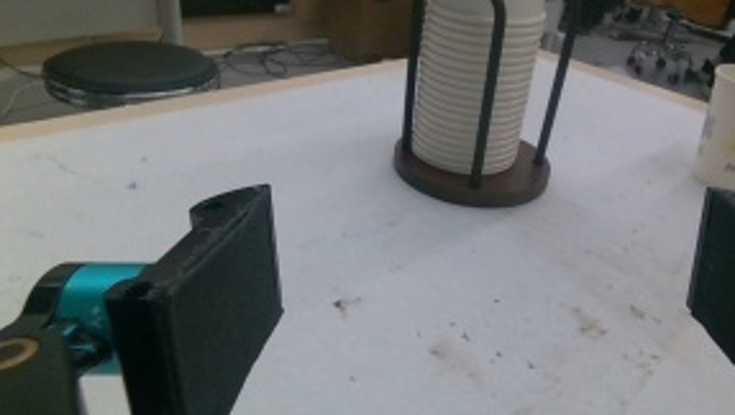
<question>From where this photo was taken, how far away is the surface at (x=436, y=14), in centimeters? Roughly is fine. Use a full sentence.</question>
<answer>From the lens, the surface at (x=436, y=14) is about 32 cm away.</answer>
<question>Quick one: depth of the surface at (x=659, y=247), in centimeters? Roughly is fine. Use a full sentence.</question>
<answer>From where the picture was taken, the surface at (x=659, y=247) is about 32 cm away.</answer>
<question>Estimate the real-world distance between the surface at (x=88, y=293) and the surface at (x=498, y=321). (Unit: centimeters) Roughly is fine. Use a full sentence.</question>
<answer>From the surface at (x=88, y=293) to the surface at (x=498, y=321) it is 20 cm.</answer>
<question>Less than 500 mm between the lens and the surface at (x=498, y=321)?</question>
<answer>Yes.</answer>
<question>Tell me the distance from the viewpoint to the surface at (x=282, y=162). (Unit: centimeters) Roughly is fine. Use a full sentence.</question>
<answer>Looking through the camera, the surface at (x=282, y=162) is about 37 cm away.</answer>
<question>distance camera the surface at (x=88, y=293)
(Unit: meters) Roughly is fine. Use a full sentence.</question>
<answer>Looking through the camera, the surface at (x=88, y=293) is about 0.08 m away.</answer>
